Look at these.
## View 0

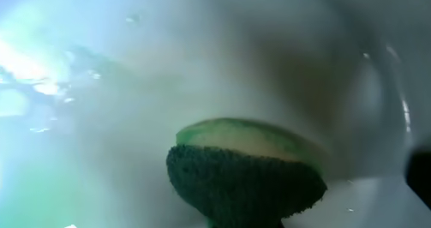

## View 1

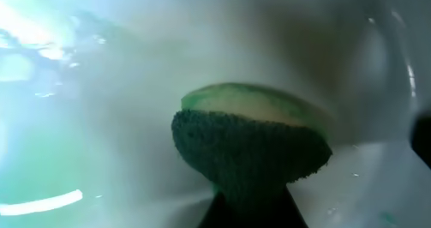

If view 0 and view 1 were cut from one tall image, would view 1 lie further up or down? down
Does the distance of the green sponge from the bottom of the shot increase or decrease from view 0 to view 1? increase
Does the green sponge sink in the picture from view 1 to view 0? yes
